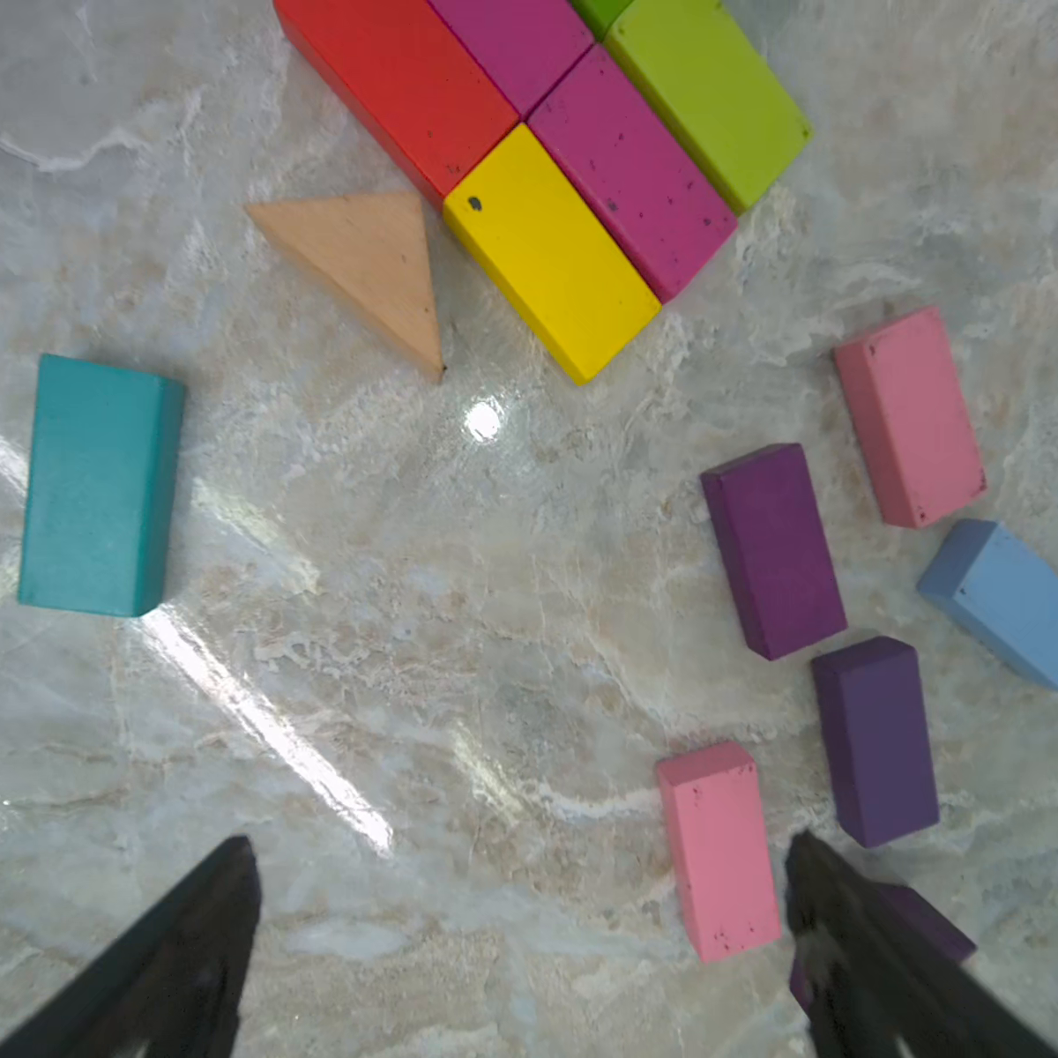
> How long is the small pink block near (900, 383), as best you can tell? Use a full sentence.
A ruler laid along the small pink block near (900, 383) would read about 6.2 cm.
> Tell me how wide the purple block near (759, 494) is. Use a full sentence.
The true width of the purple block near (759, 494) is 3.3 cm.
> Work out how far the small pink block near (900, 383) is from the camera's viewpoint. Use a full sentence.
The camera sees the small pink block near (900, 383) at a depth of 18.7 cm.
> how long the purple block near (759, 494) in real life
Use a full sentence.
The maximum extent of the purple block near (759, 494) is roughly 6.1 cm.
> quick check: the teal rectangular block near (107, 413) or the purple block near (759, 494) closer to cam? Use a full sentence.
Out of the teal rectangular block near (107, 413) and the purple block near (759, 494), closest to the camera is the teal rectangular block.
